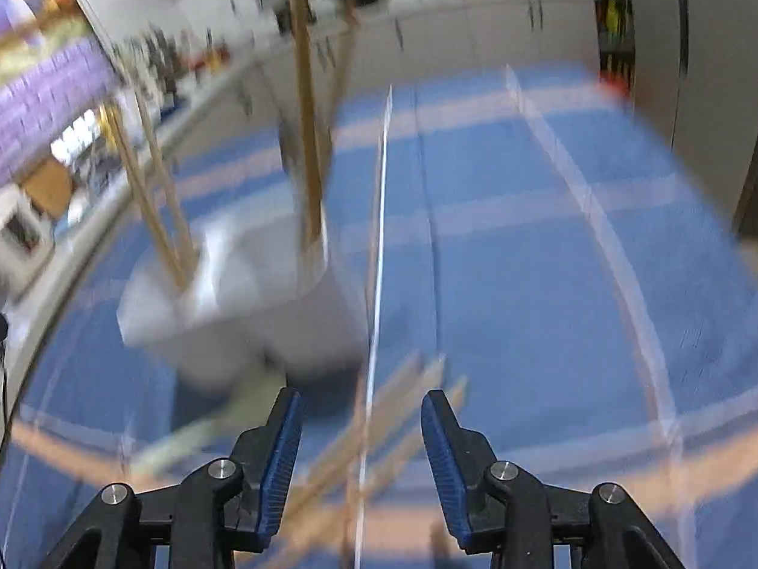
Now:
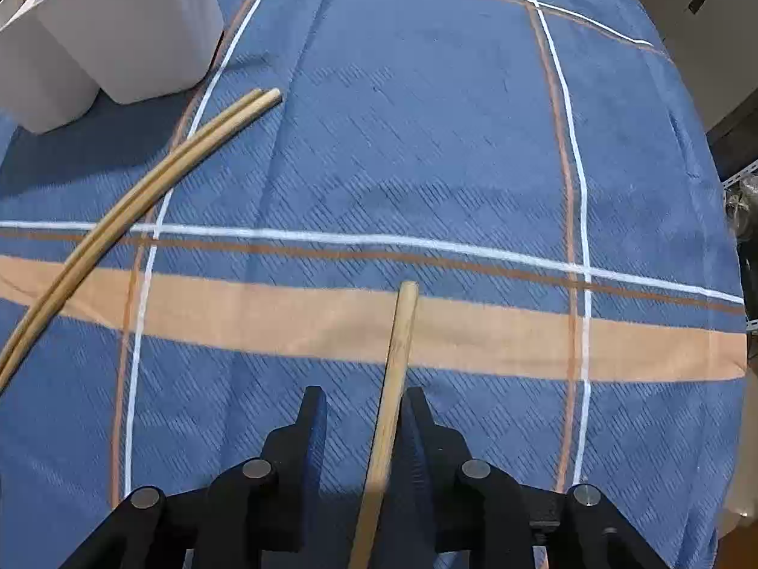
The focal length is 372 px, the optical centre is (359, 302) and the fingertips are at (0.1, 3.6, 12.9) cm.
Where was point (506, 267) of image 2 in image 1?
[612, 454]
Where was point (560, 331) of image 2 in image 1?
[658, 486]
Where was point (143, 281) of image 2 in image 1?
[357, 523]
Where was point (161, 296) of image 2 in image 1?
[377, 536]
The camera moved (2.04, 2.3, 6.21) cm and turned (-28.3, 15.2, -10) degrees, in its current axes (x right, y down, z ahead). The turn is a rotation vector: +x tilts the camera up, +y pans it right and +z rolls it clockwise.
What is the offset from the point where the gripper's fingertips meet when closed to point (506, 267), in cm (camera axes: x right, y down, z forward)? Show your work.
Match in image 1: (612, 454)
Lens distortion: too large to triangulate
Depth: about 14.5 cm
Right of the camera: about 6.1 cm
Down from the camera: about -1.4 cm
From the fingertips = (right, down, depth) - fingertips = (6.1, -1.4, 14.5) - (0.1, 3.6, 12.9) = (6.0, -5.0, 1.6) cm
Between the fingers? no
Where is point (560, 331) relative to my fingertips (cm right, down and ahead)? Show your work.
Match in image 1: (658, 486)
Lens distortion: too large to triangulate
Depth: about 14.0 cm
Right of the camera: about 8.5 cm
Down from the camera: about 1.2 cm
From the fingertips = (right, down, depth) - fingertips = (8.5, 1.2, 14.0) - (0.1, 3.6, 12.9) = (8.4, -2.4, 1.1) cm
Between the fingers? no
